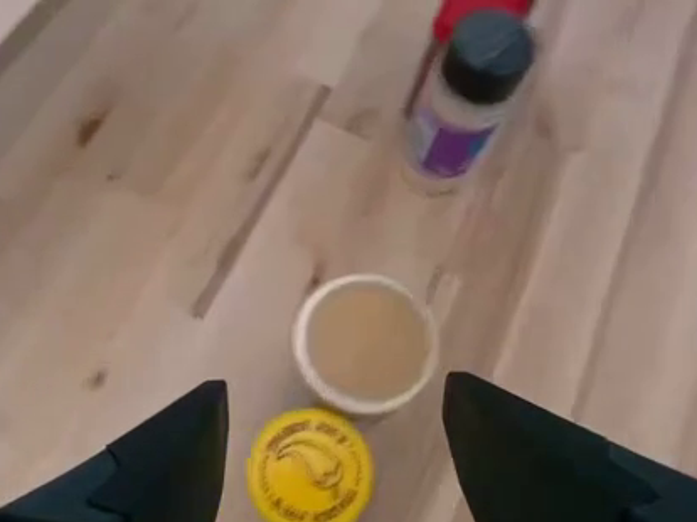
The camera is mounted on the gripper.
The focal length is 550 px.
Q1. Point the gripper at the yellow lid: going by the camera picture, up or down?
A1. down

